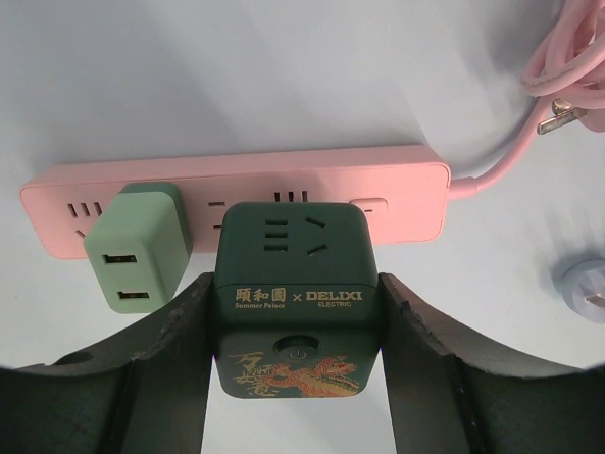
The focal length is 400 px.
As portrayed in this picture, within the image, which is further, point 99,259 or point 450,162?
point 450,162

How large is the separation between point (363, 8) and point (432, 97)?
5.2cm

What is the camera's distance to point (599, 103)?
15.3cm

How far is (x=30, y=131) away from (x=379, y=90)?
17.4 centimetres

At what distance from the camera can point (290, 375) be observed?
0.138 m

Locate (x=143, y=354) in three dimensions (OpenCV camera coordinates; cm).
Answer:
(-3.1, 2.5, 7.6)

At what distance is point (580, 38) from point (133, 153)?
0.211 m

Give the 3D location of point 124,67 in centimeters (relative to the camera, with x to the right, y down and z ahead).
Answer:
(-8.2, -7.4, 18.6)

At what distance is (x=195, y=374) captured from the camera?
0.102 m

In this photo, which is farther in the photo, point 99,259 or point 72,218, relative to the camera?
point 72,218

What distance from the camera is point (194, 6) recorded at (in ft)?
0.571

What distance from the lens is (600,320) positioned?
0.779 feet

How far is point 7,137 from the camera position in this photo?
7.93 inches

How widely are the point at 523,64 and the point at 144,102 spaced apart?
0.595ft

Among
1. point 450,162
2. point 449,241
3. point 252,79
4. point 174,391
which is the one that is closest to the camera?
point 174,391

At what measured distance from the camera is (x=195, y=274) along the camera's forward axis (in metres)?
0.248

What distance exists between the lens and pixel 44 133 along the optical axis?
0.658 feet

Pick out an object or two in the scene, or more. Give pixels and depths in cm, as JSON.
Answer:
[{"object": "pink power strip", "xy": [384, 187], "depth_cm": 19.6}, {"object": "dark green cube", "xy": [294, 294], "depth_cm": 12.6}, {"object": "light green adapter", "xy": [139, 248], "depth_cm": 16.2}]
